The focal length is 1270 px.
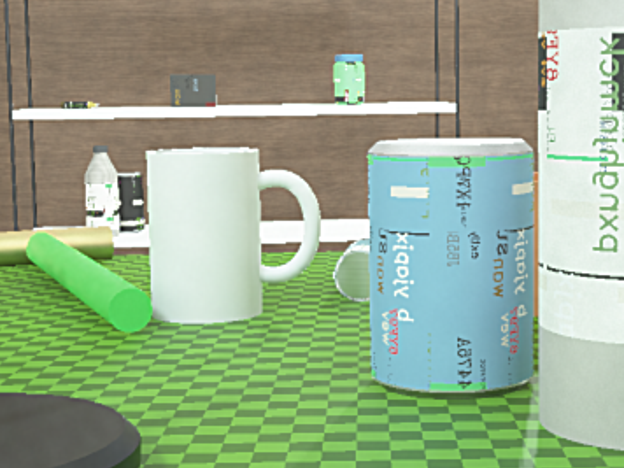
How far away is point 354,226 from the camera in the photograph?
2640 mm

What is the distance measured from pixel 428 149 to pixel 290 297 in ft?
1.003

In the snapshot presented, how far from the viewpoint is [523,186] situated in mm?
547

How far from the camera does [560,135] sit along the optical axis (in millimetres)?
474

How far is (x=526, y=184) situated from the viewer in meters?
0.550

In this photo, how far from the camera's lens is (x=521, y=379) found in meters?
0.556

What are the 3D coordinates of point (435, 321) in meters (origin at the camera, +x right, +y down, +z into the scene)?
(0.053, 0.037, 0.541)

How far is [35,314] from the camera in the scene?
2.567 feet

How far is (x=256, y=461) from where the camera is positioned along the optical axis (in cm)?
46.6

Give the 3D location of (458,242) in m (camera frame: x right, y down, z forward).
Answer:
(0.062, 0.004, 0.536)

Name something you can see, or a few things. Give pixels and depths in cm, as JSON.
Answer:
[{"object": "mug", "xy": [216, 234], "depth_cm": 73.6}, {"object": "hammer", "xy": [74, 269], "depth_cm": 82.0}, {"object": "can", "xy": [451, 267], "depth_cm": 53.7}]

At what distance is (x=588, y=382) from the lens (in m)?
0.472
